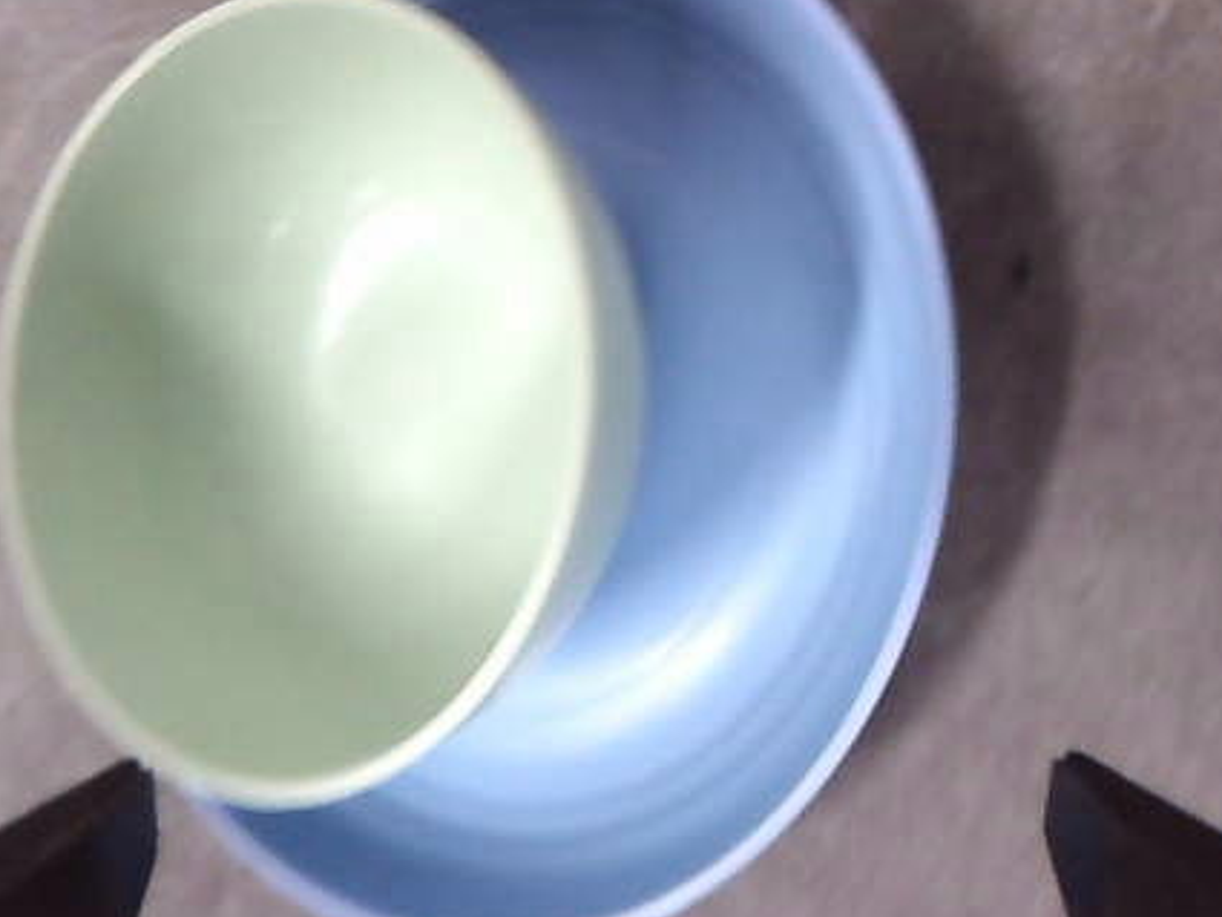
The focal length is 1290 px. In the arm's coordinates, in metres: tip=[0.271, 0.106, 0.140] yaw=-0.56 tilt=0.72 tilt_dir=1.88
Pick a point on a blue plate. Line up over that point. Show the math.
Blue plate: at (720, 676)
Where the gripper would land: (980, 708)
Offset right in the picture ≈ -0.046 m
Offset up in the picture ≈ 0.003 m
Picture right, in the arm's axes = (cos(yaw), sin(yaw)) = (cos(-0.56), sin(-0.56)) = (0.847, -0.531)
Picture up, in the arm's axes = (-sin(yaw), cos(yaw)) = (0.531, 0.847)
Move = offset right · picture right + offset up · picture up = -0.046 · (0.847, -0.531) + 0.003 · (0.531, 0.847) = (-0.037, 0.027) m
Goal = tip + move = (0.271, 0.106) + (-0.037, 0.027) = (0.234, 0.133) m
Distance to move = √((-0.037)² + 0.027²) = 0.046 m
Lined up already (within 0.02 m)? 0.046 ≥ 0.02, so no
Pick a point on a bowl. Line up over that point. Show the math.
Bowl: at (317, 369)
Where the gripper would land: (980, 708)
Offset right in the picture ≈ -0.141 m
Offset up in the picture ≈ 0.066 m
Picture right, in the arm's axes = (cos(yaw), sin(yaw)) = (cos(-0.56), sin(-0.56)) = (0.847, -0.531)
Picture up, in the arm's axes = (-sin(yaw), cos(yaw)) = (0.531, 0.847)
Move = offset right · picture right + offset up · picture up = -0.141 · (0.847, -0.531) + 0.066 · (0.531, 0.847) = (-0.084, 0.131) m
Goal = tip + move = (0.271, 0.106) + (-0.084, 0.131) = (0.187, 0.237) m
Distance to move = √((-0.084)² + 0.131²) = 0.156 m
Lined up already (within 0.02 m)? 0.156 ≥ 0.02, so no
